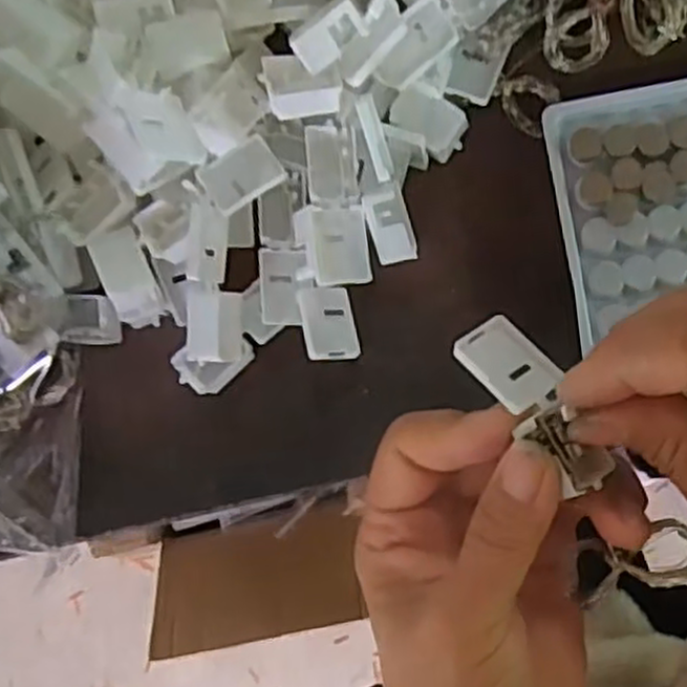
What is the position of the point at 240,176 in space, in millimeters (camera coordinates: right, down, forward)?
(-34, -57, 304)

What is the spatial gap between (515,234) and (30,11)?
17.2cm

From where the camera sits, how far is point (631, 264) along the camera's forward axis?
0.28 meters

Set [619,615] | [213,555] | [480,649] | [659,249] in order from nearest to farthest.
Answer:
[480,649]
[659,249]
[619,615]
[213,555]

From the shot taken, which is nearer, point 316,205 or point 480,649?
point 480,649

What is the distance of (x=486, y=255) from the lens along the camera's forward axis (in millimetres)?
300

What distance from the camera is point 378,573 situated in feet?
0.79

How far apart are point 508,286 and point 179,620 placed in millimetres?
637

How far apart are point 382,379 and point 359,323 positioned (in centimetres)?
2.2

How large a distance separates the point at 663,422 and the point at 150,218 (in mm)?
200

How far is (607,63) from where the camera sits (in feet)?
0.97

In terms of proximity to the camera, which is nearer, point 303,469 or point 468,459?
point 468,459

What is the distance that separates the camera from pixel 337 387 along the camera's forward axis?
1.002ft

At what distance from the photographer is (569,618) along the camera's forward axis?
241mm

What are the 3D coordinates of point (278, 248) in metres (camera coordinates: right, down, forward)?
(-0.022, -0.033, 0.306)

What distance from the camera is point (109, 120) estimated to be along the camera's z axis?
0.947 feet

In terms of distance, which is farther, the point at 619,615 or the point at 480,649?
the point at 619,615

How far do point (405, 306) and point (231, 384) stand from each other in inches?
2.83

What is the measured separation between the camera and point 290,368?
0.31 m

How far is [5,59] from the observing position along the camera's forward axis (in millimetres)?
286

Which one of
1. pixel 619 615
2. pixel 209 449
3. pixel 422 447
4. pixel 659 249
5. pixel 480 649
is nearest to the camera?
pixel 480 649

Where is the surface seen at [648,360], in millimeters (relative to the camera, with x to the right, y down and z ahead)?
(71, 4, 177)

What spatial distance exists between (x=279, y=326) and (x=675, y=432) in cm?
15.7
